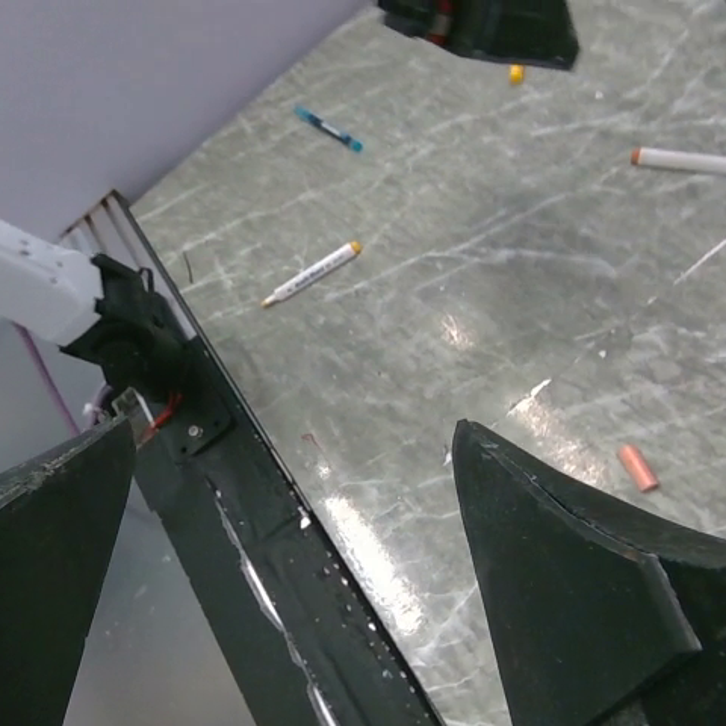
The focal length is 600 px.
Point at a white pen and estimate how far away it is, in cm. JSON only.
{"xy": [335, 260], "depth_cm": 57.9}
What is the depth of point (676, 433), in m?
0.409
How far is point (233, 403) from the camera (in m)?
0.565
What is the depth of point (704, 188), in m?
0.468
